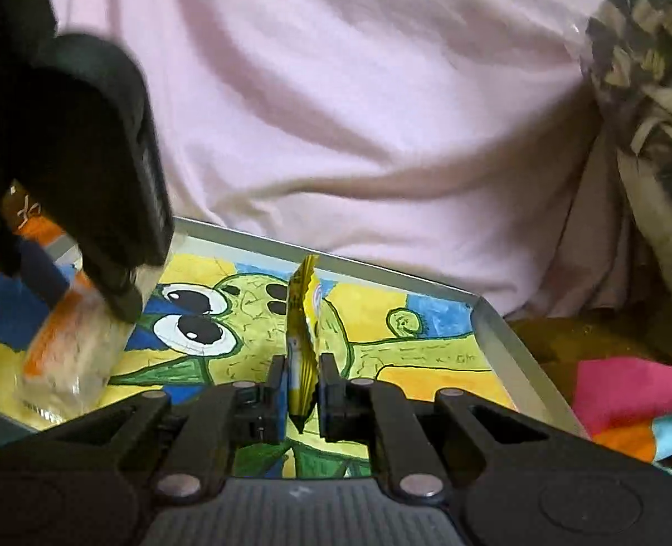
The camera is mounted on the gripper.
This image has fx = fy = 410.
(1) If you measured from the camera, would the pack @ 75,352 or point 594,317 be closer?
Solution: pack @ 75,352
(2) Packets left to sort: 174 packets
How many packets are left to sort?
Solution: 174 packets
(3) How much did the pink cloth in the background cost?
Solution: The photo can't tell me what the pink cloth cost.
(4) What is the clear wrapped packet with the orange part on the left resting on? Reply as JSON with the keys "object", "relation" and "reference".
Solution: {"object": "clear wrapped packet with orange part", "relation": "on", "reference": "painted cartoon picture"}
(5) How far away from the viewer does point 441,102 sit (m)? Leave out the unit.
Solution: 0.364
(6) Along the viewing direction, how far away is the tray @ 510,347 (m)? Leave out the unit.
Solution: 0.315
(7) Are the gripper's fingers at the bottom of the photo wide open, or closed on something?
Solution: Closed on something
